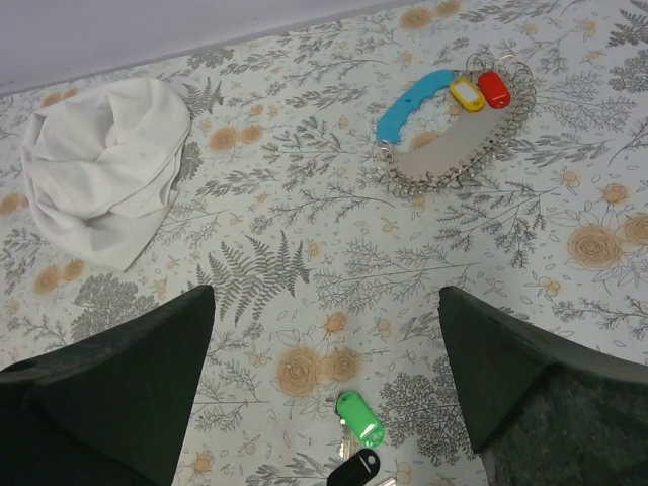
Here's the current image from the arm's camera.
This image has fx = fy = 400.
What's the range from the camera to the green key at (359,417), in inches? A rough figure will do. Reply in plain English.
Somewhere near 13 inches.
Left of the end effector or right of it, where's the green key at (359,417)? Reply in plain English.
From what I can see, right.
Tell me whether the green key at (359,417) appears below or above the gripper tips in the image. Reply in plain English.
The green key at (359,417) appears below the gripper tips in the image.
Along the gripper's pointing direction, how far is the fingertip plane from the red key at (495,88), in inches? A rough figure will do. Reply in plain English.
That'd be 12 inches.
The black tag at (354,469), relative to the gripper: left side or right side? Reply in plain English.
Looks like right.
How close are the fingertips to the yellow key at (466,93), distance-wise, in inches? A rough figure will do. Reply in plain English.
Distance is 14 inches.
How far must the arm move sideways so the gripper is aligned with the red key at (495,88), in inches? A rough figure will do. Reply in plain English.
Best guess: 7 inches to the right.
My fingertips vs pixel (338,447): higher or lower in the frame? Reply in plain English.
The fingertips are higher in the frame.
